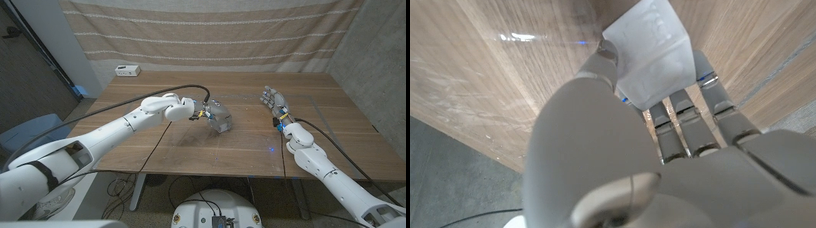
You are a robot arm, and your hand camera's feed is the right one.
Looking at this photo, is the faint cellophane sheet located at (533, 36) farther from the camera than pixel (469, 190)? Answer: no
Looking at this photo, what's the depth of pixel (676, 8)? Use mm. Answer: Depth: 141 mm.
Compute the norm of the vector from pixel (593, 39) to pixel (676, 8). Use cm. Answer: Best guess: 7.3 cm.
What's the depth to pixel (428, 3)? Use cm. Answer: That's 11.1 cm.
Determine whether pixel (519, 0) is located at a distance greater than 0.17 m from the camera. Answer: no
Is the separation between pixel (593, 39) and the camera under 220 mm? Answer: yes
